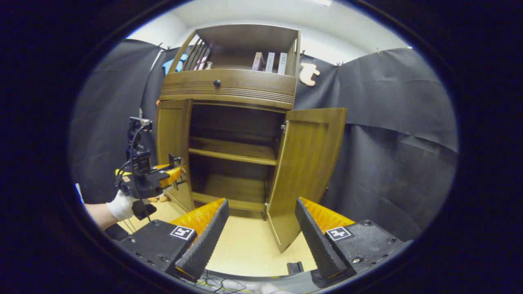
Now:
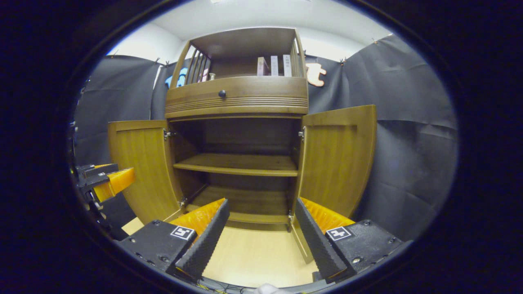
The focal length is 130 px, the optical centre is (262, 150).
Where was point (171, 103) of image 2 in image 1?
[167, 86]
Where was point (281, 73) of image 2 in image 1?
[275, 70]
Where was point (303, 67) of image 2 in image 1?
[296, 66]
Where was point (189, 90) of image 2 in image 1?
[186, 76]
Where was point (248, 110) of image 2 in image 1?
[238, 100]
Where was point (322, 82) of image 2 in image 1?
[313, 82]
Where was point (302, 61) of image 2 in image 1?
[297, 61]
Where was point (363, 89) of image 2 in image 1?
[352, 94]
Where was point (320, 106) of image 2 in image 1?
[308, 105]
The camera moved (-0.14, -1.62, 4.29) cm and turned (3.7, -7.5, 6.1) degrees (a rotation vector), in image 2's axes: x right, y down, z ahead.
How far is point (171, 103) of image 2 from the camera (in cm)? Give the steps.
Match in image 1: (167, 86)
Lens distortion: too large to triangulate
Depth by eye: about 40.8 cm
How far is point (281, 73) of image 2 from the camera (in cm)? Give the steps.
Match in image 1: (275, 70)
Lens distortion: too large to triangulate
Depth by eye: about 67.1 cm
